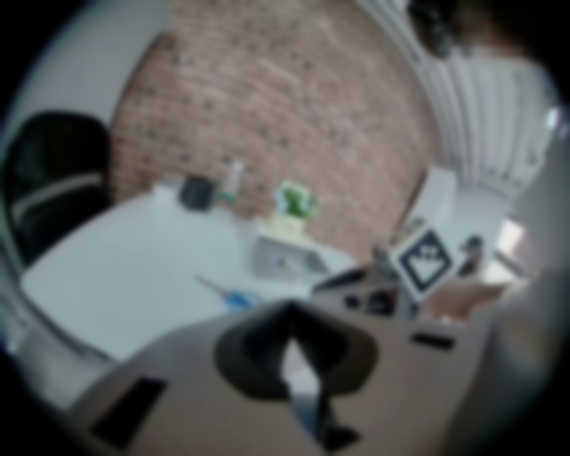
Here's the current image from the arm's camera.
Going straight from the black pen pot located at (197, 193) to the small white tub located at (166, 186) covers 5.6 inches.
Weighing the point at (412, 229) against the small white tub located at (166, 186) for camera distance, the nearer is the point at (412, 229).
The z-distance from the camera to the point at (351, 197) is 32.0 inches.
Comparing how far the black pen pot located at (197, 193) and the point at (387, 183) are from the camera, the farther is the point at (387, 183).
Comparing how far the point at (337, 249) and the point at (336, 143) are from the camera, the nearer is the point at (336, 143).
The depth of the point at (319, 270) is 17.7 inches.
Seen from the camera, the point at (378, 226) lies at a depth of 41.4 inches.
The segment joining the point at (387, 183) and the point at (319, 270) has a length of 36.6 inches.
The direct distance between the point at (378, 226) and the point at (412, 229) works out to 44.6 inches.
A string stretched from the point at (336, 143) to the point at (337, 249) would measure 27.5 inches.
